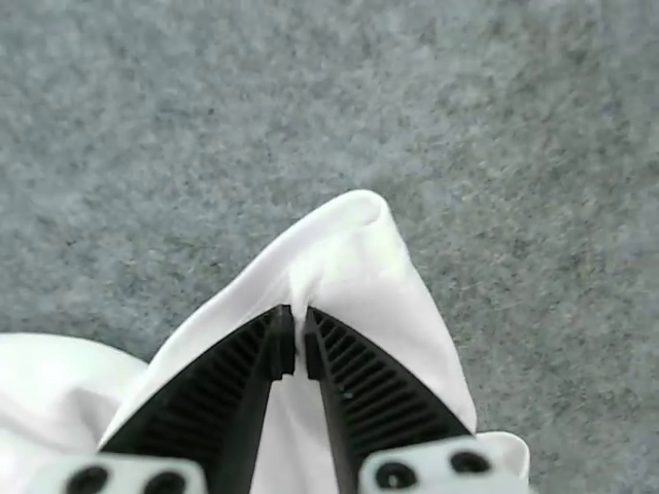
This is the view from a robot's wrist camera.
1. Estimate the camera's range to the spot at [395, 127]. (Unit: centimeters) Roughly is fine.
11 cm
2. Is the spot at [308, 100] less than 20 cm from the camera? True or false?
true
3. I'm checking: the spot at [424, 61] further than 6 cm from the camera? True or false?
true
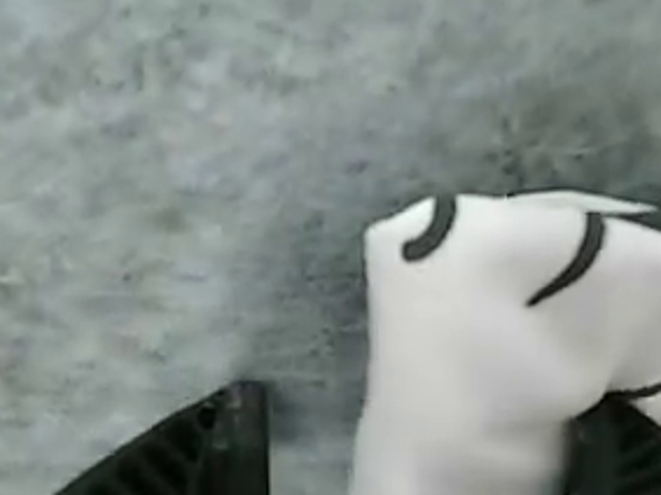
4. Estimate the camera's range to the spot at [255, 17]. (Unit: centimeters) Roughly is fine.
10 cm
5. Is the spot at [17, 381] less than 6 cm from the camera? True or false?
false
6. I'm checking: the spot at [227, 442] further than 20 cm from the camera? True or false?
false
